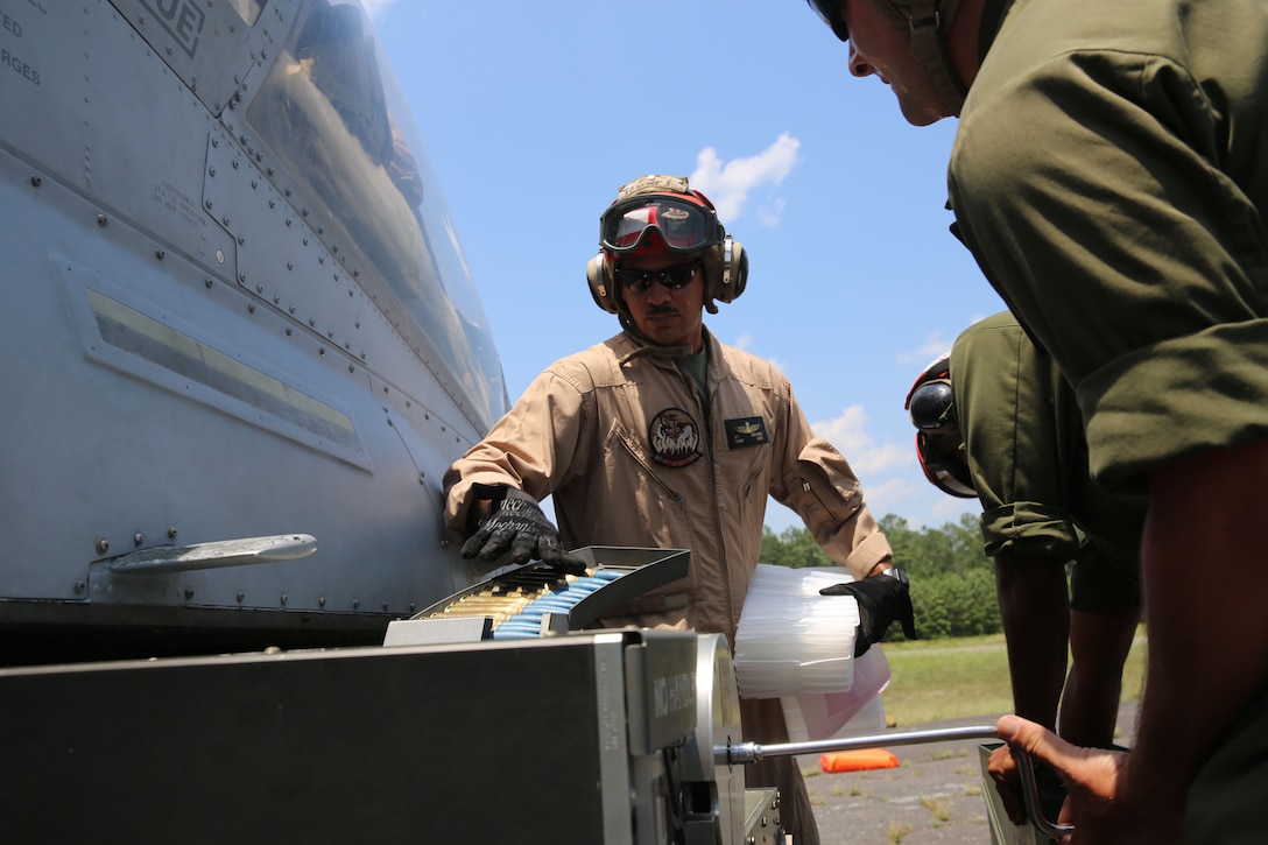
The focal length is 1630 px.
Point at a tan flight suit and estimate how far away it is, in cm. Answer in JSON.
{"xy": [677, 490], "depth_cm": 268.3}
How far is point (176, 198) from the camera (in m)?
2.06
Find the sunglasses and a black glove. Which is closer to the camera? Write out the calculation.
Sunglasses: at (659, 275), depth: about 279.6 cm
Black glove: at (520, 534), depth: about 228.3 cm
Depths: 228.3 < 279.6
Closer: black glove
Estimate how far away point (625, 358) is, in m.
2.75
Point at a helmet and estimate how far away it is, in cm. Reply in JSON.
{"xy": [666, 231], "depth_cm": 277.6}
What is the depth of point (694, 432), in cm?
271.8
